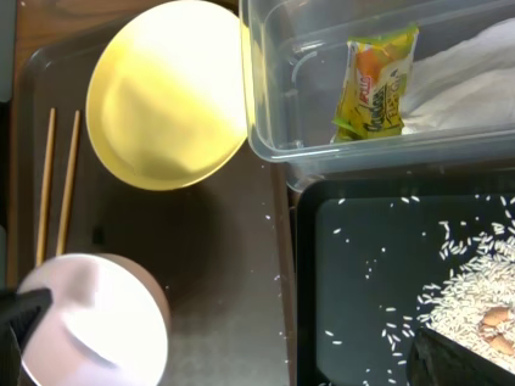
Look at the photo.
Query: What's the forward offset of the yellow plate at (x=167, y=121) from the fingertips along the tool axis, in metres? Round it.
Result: 0.32 m
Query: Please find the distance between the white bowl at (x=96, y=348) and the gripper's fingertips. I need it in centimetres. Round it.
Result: 25 cm
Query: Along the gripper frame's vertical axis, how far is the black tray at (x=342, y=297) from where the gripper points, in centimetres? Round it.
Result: down 12 cm
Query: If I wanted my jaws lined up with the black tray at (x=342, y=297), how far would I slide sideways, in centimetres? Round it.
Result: right 11 cm
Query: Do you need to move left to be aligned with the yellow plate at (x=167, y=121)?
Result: yes
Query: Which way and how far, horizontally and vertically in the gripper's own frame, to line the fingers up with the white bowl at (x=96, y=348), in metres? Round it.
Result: left 0.09 m and down 0.16 m
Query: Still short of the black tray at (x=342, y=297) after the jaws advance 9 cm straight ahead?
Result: yes
